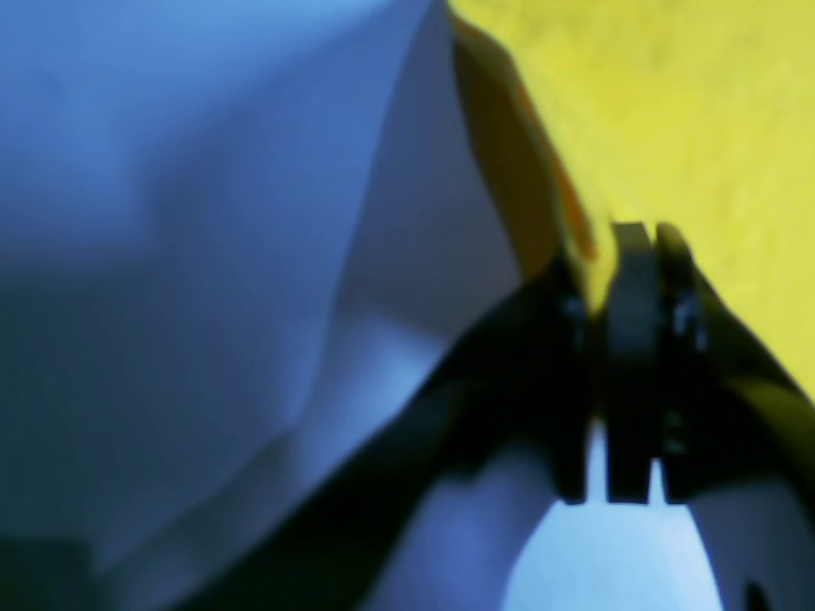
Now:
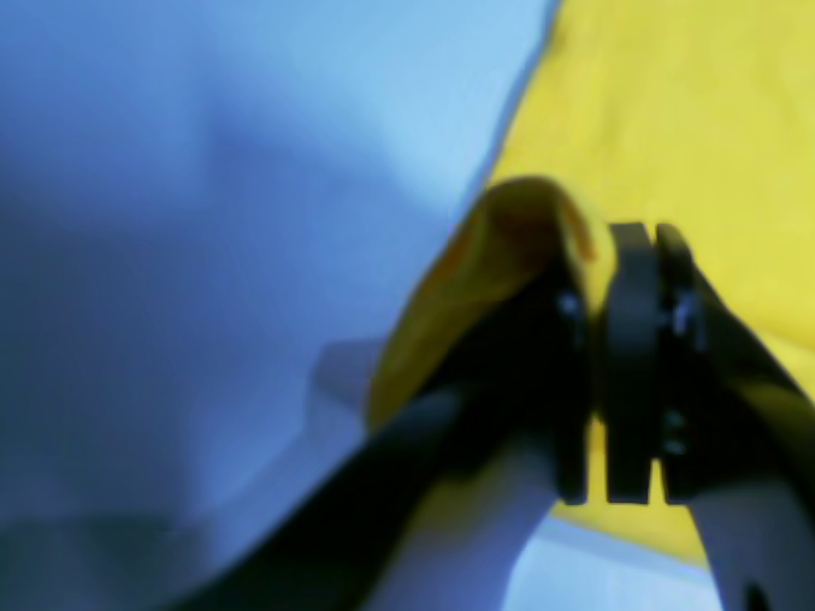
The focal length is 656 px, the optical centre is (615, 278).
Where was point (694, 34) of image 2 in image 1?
out of view
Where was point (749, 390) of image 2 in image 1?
on the gripper
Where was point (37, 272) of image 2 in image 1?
out of view
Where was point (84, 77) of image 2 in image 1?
out of view
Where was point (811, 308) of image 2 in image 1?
out of view
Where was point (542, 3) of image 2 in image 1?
out of view
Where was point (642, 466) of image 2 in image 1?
on the gripper
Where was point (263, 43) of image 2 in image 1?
out of view
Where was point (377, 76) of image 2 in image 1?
out of view
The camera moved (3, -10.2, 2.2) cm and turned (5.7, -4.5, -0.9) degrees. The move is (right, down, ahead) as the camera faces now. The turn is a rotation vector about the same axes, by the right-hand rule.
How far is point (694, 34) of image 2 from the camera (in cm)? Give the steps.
In image 1: out of view, so can't triangulate
Depth ≈ 21.1 cm
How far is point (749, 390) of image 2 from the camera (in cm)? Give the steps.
In image 1: it moves with the camera, so can't triangulate
Depth ≈ 7.7 cm
